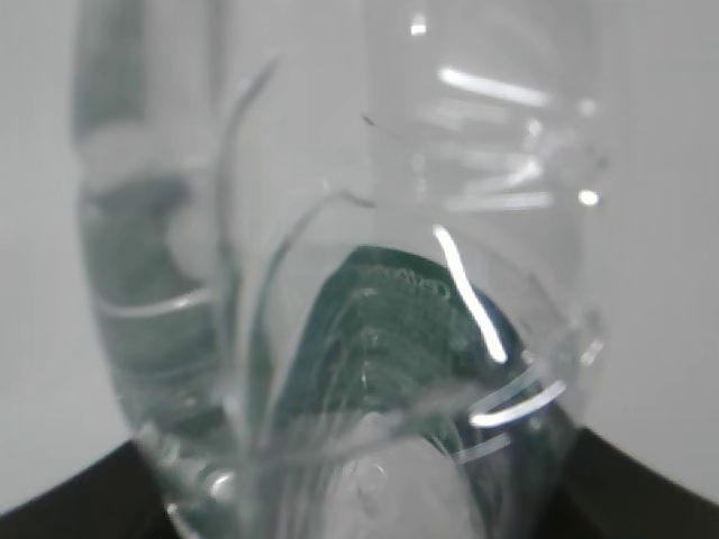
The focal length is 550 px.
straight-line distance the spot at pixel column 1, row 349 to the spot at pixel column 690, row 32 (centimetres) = 41.0
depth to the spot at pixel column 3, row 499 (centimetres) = 28.8
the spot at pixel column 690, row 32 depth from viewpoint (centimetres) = 31.8
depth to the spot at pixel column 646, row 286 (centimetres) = 29.7
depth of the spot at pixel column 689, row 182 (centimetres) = 30.4
